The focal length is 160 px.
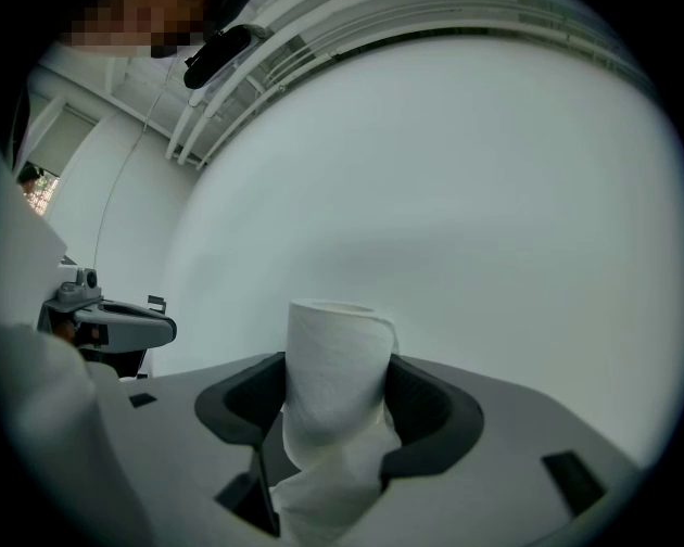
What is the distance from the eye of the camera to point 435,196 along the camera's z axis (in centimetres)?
14.1

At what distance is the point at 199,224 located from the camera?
578 mm

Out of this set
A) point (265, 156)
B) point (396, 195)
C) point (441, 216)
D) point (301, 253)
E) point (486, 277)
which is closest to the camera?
point (486, 277)

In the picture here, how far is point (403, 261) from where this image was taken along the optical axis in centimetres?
14.1

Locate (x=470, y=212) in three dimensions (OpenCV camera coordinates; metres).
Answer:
(0.117, -0.056, 0.122)

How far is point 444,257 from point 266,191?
0.343 m

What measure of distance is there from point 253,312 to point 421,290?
0.219 metres

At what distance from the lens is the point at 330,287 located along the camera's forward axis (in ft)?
0.554

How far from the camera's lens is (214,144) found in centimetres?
109.5

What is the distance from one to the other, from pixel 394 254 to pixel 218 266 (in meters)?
0.375

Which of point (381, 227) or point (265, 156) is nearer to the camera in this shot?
point (381, 227)

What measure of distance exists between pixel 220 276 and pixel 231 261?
4.8cm

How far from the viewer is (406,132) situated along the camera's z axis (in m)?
0.180

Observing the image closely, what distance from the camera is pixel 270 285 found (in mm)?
214

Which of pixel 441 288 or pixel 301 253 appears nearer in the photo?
pixel 441 288

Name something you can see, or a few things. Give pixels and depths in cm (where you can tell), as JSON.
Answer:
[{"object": "roll", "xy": [337, 369]}, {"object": "white wall", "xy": [461, 191], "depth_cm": 12.9}]

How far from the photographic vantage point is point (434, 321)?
11.6cm

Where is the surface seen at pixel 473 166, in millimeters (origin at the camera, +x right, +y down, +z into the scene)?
(140, -114, 127)
